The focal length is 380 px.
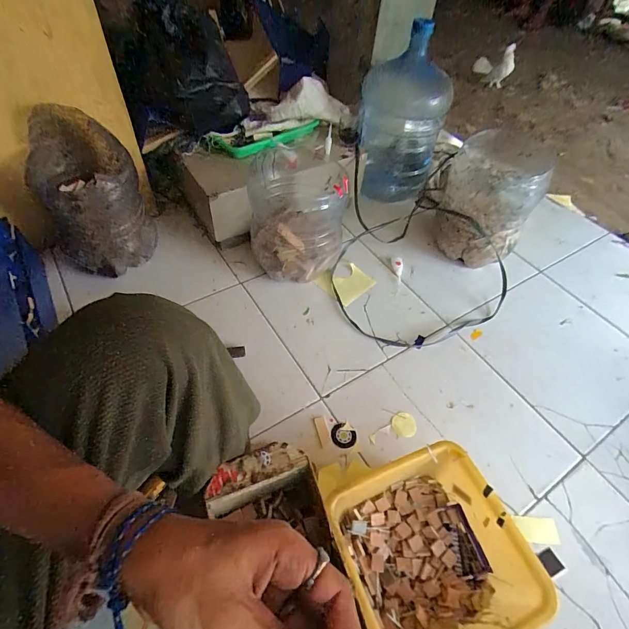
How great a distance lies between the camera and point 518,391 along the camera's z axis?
2.835 ft

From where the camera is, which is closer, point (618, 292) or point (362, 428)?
point (362, 428)

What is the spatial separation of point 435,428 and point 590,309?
60.0 centimetres

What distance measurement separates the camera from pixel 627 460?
2.533 ft

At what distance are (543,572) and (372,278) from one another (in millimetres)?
712

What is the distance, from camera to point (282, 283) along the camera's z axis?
3.293 feet

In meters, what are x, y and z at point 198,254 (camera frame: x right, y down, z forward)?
(-0.343, -0.175, 1.107)

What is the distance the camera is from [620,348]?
940mm

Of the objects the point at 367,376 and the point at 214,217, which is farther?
the point at 214,217

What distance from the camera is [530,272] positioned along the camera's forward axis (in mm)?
1090

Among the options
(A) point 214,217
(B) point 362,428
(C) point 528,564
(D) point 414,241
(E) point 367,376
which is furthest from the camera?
(D) point 414,241

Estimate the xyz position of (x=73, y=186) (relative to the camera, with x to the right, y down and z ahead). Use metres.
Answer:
(-0.505, -0.269, 0.789)

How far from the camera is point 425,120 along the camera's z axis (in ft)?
3.603

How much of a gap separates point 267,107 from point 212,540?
102.2 cm

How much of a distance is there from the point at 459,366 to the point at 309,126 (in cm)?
75.4

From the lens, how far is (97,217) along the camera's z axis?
81.6 centimetres

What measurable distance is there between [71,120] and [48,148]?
0.077 meters

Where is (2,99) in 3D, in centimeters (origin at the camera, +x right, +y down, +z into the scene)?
(-63.2, -43.6, 76.3)

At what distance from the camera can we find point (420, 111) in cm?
108.7

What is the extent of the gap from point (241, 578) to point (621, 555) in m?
0.808

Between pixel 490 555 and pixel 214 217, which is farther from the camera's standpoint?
pixel 214 217

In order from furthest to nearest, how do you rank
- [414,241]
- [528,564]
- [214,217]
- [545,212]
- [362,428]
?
[545,212], [414,241], [214,217], [362,428], [528,564]

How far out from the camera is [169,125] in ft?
3.275
